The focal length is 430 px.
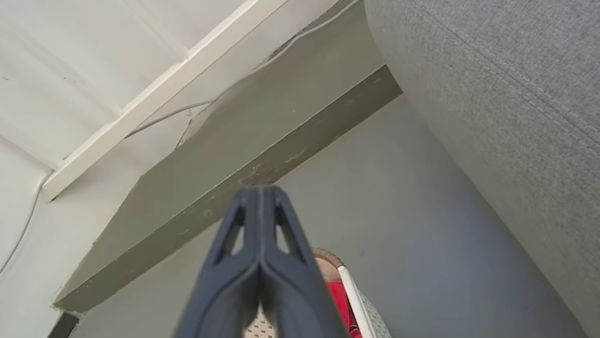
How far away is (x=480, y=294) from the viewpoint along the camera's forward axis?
51.8 centimetres

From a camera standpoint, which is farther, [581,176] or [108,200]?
[108,200]

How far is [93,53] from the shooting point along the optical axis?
99.8 cm

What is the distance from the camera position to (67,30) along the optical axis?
0.947 meters

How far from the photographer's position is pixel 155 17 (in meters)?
0.762

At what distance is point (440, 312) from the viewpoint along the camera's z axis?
531 mm

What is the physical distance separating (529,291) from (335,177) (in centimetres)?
35.4

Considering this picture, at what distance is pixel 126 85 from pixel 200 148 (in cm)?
28.7

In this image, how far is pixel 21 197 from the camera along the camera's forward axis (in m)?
0.878

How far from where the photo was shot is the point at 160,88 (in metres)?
0.827

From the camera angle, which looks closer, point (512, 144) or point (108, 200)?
point (512, 144)

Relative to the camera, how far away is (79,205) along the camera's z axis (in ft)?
3.196

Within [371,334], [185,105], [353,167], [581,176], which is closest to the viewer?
[581,176]

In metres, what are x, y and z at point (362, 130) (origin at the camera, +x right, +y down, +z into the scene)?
(0.111, -0.070, 0.800)

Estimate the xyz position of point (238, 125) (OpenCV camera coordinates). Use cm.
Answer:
(-13.8, -9.7, 93.9)

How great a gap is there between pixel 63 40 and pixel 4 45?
5.74 inches

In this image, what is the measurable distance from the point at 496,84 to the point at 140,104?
0.721 metres

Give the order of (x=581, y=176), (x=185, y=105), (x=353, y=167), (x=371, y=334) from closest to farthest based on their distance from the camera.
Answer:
(x=581, y=176) < (x=371, y=334) < (x=353, y=167) < (x=185, y=105)

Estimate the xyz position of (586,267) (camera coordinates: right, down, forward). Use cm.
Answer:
(15.1, 5.2, 24.4)

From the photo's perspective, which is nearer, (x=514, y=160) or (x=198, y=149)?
(x=514, y=160)

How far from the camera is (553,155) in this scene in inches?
9.41

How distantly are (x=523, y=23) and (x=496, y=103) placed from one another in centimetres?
4.8

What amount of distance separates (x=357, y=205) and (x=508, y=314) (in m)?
0.270
